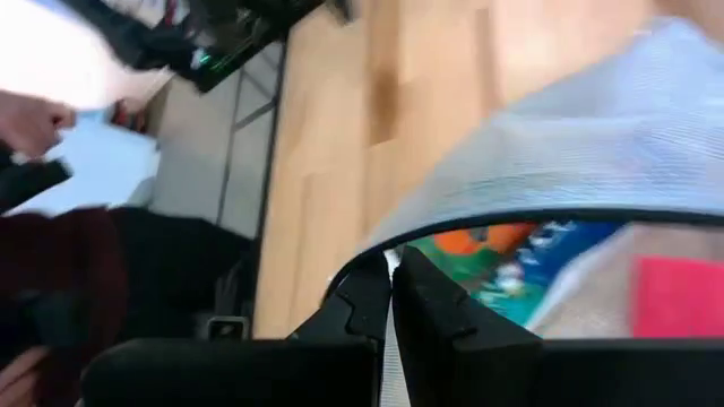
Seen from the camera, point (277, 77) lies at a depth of 529 mm.
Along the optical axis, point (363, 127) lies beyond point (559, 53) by 127 mm.
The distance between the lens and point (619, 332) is 191 mm.
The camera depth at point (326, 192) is 391 mm.
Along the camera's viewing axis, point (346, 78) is 416 mm out.
